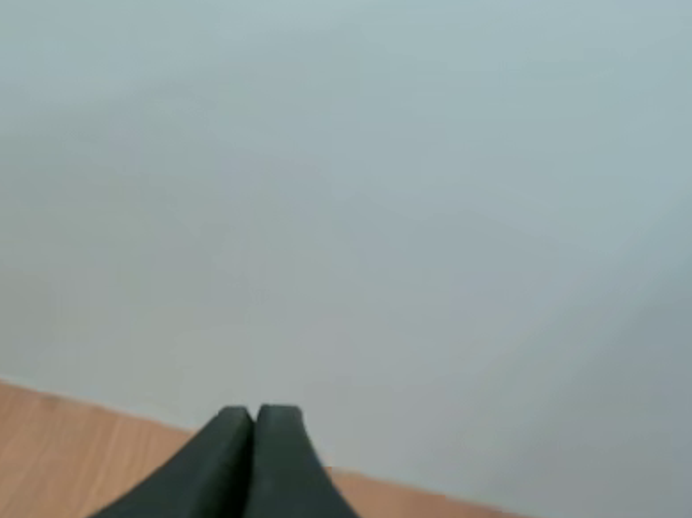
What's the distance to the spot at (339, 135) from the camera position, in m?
0.456 meters
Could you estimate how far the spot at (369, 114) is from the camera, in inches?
17.8 inches
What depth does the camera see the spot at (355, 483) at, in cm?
52.8 centimeters
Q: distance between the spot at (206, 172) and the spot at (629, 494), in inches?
16.6 inches
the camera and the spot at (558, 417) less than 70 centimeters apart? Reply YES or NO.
YES
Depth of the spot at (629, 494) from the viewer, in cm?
56.3 centimeters
